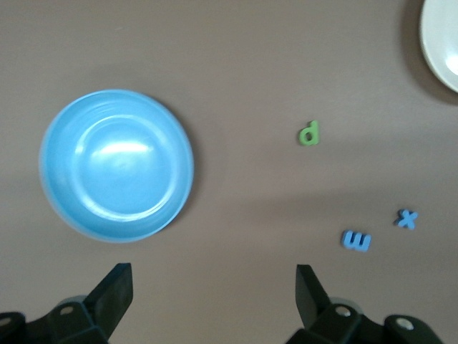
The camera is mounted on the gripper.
Along the gripper's pointing direction, the blue plate at (117,164) lies ahead of the fingertips by 0.22 m.
To face the blue plate at (117,164) head-on, the hand should translate 0.15 m to the left and 0.06 m up.
